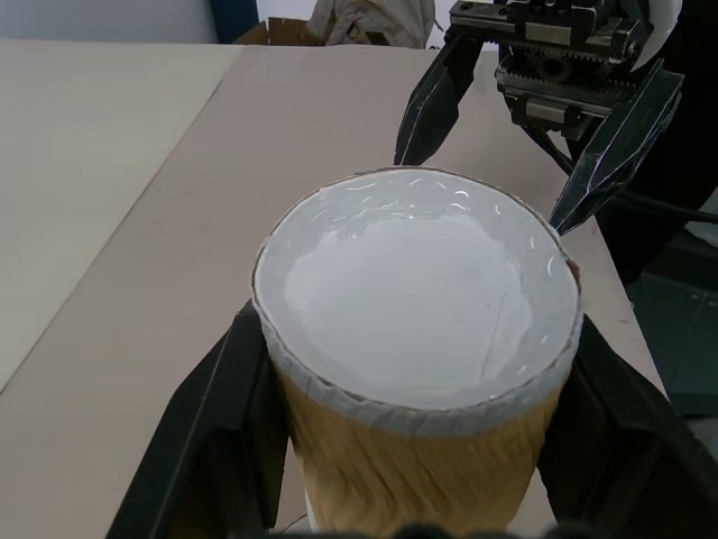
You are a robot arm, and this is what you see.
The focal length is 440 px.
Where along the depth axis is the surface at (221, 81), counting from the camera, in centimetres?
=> 56.7cm
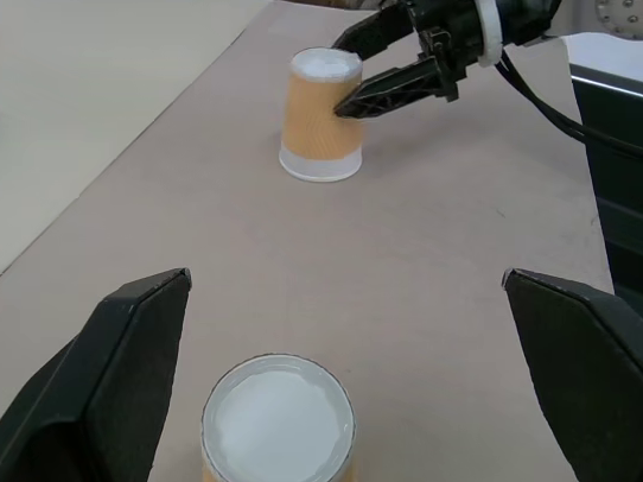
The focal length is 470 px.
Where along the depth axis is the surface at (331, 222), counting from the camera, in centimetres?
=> 34.9cm
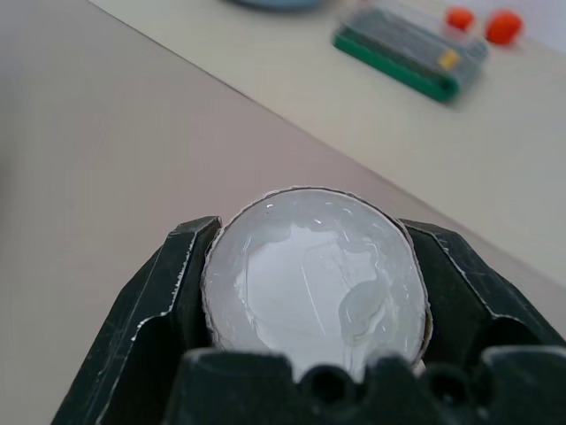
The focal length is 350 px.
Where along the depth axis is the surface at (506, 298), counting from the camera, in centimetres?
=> 6.1cm
